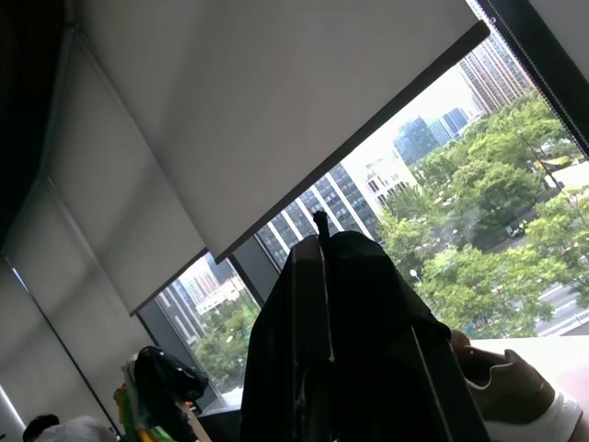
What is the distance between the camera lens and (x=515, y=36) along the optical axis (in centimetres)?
57.7

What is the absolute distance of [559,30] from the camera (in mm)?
510

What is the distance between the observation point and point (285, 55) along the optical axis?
0.791 m

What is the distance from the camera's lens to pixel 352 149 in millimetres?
791

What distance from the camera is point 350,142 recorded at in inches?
30.97

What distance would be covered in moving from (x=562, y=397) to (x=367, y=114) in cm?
55.2

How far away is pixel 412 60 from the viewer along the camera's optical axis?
2.114ft

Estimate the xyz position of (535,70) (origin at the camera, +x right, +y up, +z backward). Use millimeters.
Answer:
(398, 246, -586)

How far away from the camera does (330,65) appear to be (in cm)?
74.1

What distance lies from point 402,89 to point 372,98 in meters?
0.064

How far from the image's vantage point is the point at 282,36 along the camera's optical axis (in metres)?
0.776

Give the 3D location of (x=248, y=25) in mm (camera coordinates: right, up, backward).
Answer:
(-92, 439, -809)

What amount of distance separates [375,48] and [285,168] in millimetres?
347

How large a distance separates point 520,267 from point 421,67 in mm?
572

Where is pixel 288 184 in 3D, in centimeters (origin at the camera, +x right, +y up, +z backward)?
(-0.4, 9.3, -92.8)

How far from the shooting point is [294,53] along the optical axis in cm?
77.7

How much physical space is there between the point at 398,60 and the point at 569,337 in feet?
1.758
